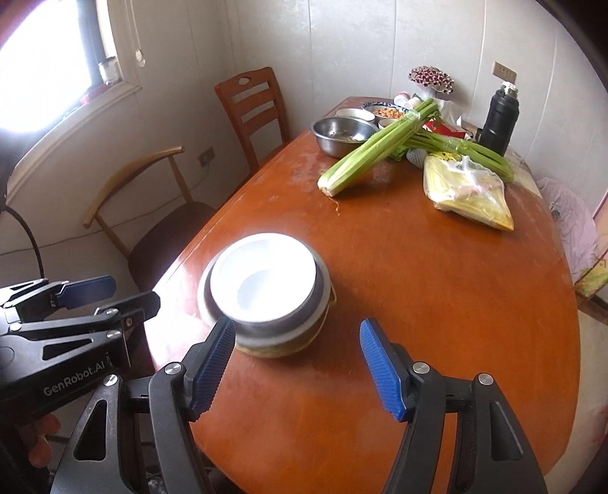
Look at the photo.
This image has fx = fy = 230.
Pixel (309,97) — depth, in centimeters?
Approx. 101.1 cm
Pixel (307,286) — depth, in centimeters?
Approx. 22.2 cm
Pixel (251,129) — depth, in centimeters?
Approx. 97.3 cm
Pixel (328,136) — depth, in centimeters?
Approx. 52.9 cm
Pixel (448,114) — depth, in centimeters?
Approx. 47.4 cm
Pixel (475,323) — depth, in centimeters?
Approx. 26.4 cm
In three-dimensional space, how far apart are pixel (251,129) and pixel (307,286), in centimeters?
Approx. 101.6 cm
